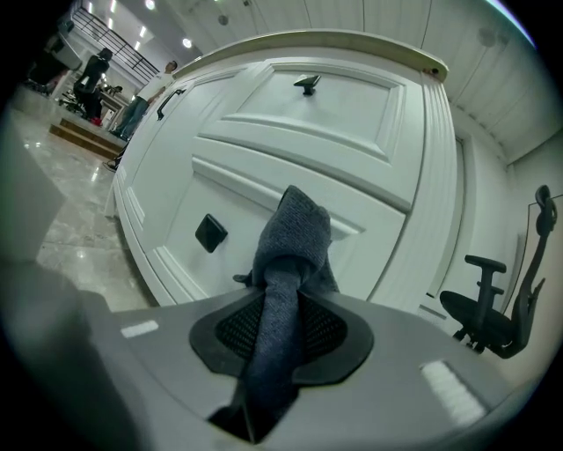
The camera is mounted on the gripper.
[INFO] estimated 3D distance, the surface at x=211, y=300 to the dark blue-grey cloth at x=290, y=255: 62mm.
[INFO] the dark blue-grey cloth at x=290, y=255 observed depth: 95mm.
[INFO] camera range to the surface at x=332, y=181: 101mm.
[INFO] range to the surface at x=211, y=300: 69mm.
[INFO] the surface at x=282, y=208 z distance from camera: 100mm.
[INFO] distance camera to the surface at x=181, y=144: 169mm.
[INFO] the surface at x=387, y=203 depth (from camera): 92mm.
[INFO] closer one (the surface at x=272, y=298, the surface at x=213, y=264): The surface at x=272, y=298.
